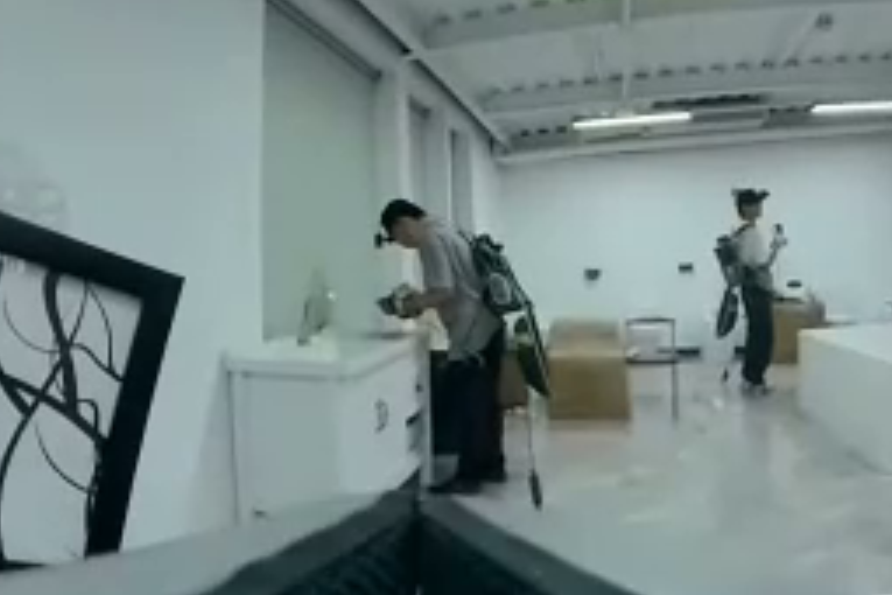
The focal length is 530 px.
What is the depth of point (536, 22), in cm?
351.6
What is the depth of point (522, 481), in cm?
263.0
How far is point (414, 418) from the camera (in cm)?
248.9
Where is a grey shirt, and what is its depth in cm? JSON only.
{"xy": [446, 257], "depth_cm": 252.7}
